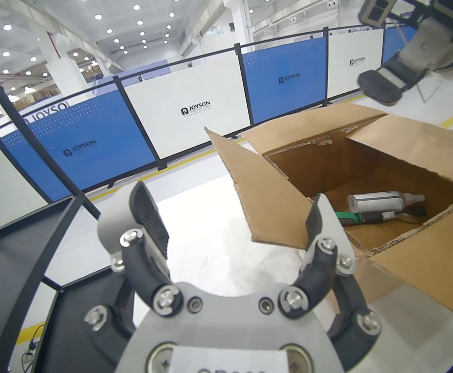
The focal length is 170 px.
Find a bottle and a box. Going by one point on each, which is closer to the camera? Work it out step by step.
Bottle: at (383, 201), depth ~ 31.4 cm
Box: at (338, 151), depth ~ 36.0 cm
Compare the depths: 31.4 < 36.0
Answer: bottle
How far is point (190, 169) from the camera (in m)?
2.124
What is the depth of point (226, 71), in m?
2.161
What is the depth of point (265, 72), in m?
2.334
